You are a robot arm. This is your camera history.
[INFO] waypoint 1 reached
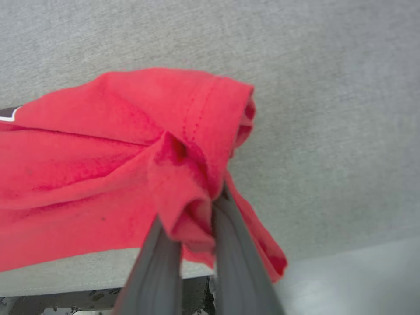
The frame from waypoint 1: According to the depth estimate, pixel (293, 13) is 0.14 meters from the camera.
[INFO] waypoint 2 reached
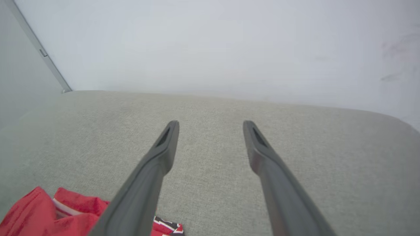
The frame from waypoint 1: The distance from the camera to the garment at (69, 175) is 0.14 meters.
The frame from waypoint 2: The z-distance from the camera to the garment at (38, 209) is 0.18 meters.
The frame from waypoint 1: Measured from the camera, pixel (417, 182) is 0.15 meters away.
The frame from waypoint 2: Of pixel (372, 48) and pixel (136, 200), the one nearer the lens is pixel (136, 200).
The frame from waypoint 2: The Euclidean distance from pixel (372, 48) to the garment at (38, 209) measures 0.76 meters.
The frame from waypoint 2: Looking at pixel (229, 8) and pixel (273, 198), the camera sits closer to pixel (273, 198).
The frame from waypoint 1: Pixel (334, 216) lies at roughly 0.15 meters from the camera.
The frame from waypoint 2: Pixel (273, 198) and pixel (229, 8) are 0.53 meters apart.
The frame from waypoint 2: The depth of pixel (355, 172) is 0.25 meters.
